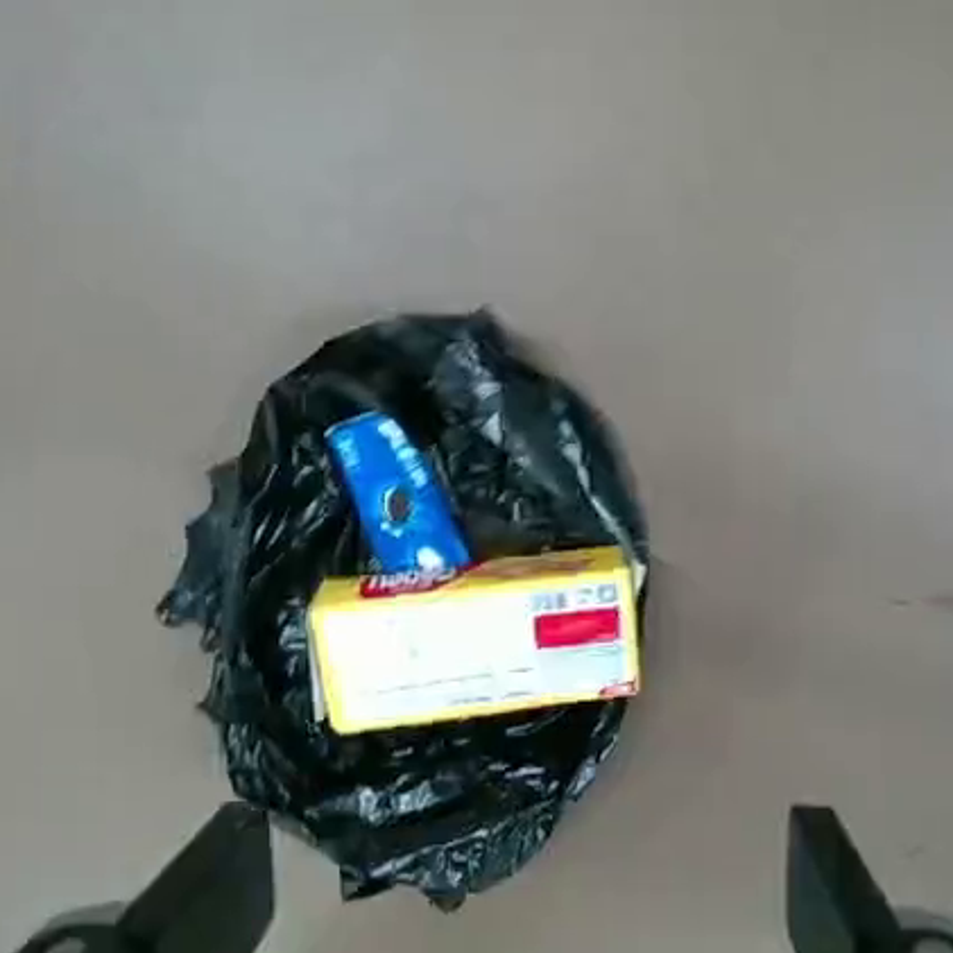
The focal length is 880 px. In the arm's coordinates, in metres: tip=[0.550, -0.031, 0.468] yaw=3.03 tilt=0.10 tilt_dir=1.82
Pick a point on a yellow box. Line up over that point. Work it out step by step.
Yellow box: at (503, 634)
Spot straight below the gripper: (556, 476)
Gap right in the picture ≈ -0.033 m
Gap up in the picture ≈ -0.098 m
Picture right, in the arm's axes = (cos(yaw), sin(yaw)) = (cos(3.03), sin(3.03)) = (-0.994, 0.111)
Picture up, in the arm's axes = (-sin(yaw), cos(yaw)) = (-0.111, -0.994)
Move = gap right × picture right + gap up × picture up = -0.033 × (-0.994, 0.111) + (-0.098) × (-0.111, -0.994) = (0.044, 0.094) m
Target = tip + move = (0.550, -0.031) + (0.044, 0.094) = (0.594, 0.063) m
Distance to move = √(0.044² + 0.094²) = 0.104 m
Already lined up (within 0.02 m)? 0.104 ≥ 0.02, so no
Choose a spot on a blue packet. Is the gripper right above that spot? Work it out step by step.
Blue packet: at (404, 510)
Spot straight below the gripper: (556, 476)
Gap right in the picture ≈ -0.097 m
Gap up in the picture ≈ -0.023 m
Picture right, in the arm's axes = (cos(yaw), sin(yaw)) = (cos(3.03), sin(3.03)) = (-0.994, 0.111)
Picture up, in the arm's axes = (-sin(yaw), cos(yaw)) = (-0.111, -0.994)
Move = gap right × picture right + gap up × picture up = -0.097 × (-0.994, 0.111) + (-0.023) × (-0.111, -0.994) = (0.099, 0.012) m
Target = tip + move = (0.550, -0.031) + (0.099, 0.012) = (0.649, -0.019) m
Distance to move = √(0.099² + 0.012²) = 0.100 m
Lined up (within 0.02 m)? 0.100 ≥ 0.02, so no
